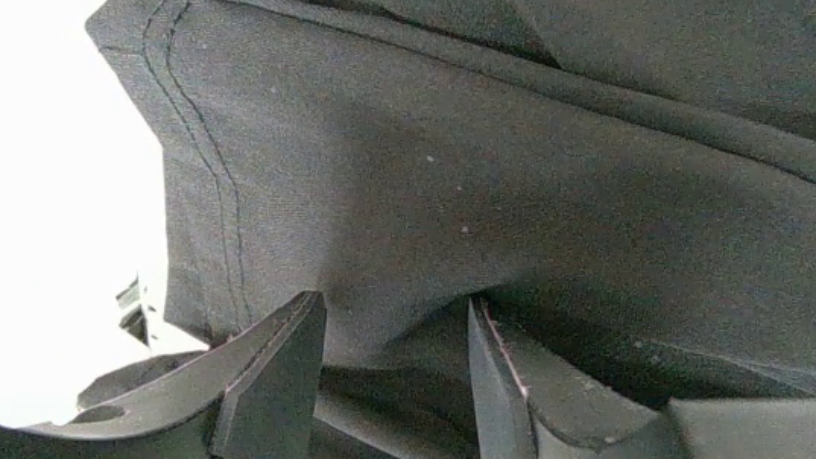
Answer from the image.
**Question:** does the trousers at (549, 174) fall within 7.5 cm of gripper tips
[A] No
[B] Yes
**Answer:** B

